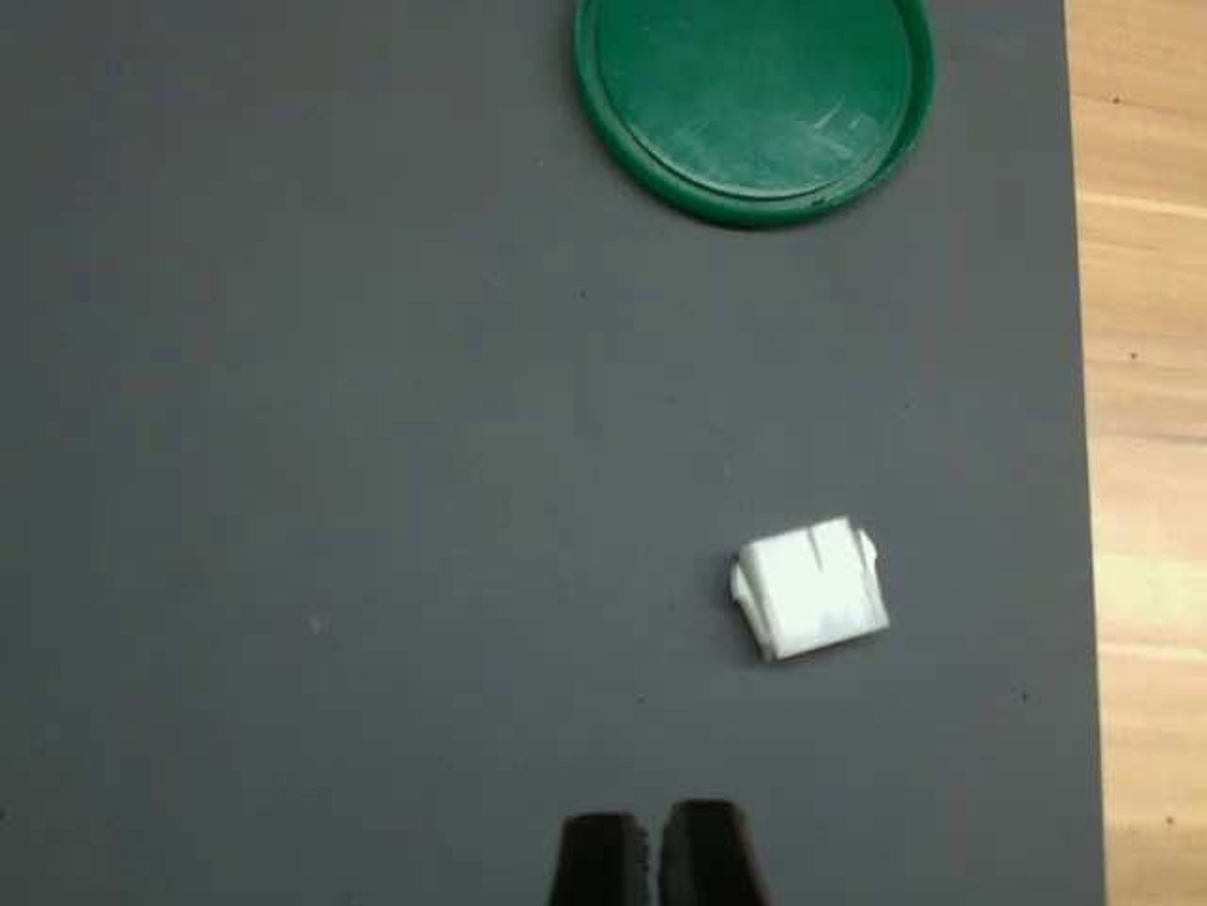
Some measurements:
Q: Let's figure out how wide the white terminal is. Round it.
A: 0.03 m.
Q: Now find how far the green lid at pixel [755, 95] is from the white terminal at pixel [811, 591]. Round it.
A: 0.12 m.
